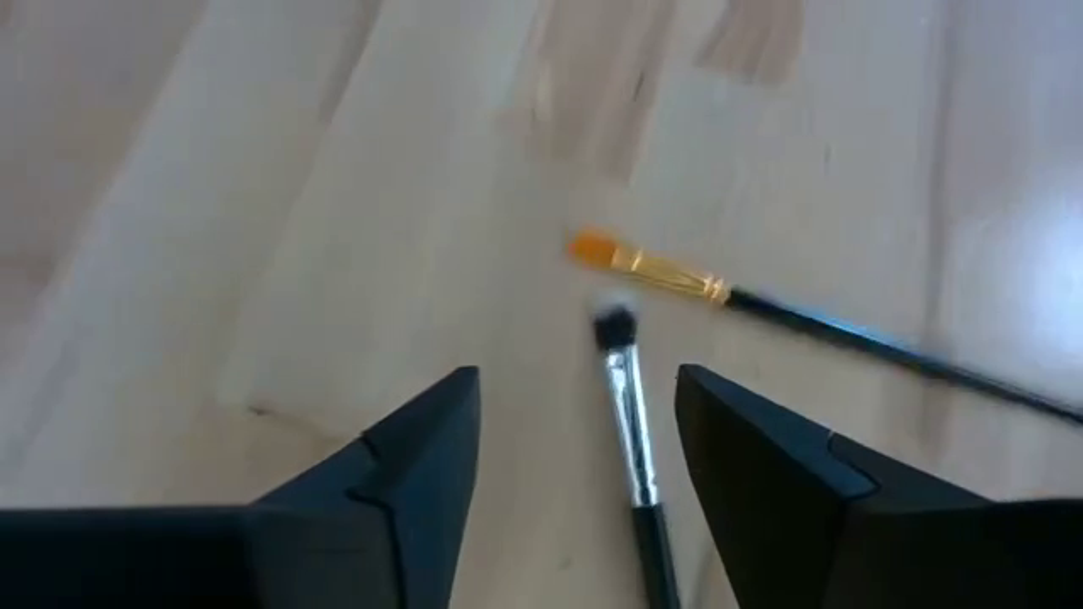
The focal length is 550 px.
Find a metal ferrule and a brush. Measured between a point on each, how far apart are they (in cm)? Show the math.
Metal ferrule: at (621, 357), depth ≈ 15.3 cm
Brush: at (606, 254), depth ≈ 15.9 cm
Gap across the image ≈ 2.9 cm
Depth gap = 15.9 - 15.3 = 0.6 cm
Total distance = √(gap across the image² + depth gap²) = √(2.9² + 0.6²) = 3.0 cm
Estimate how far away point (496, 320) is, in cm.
15.0
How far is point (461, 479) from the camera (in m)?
0.088
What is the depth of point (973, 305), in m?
0.172
